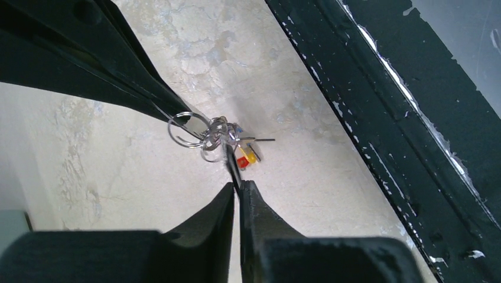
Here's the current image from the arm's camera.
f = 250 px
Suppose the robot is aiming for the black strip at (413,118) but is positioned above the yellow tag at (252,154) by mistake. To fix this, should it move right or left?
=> Right
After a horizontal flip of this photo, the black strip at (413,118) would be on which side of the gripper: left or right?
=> Left
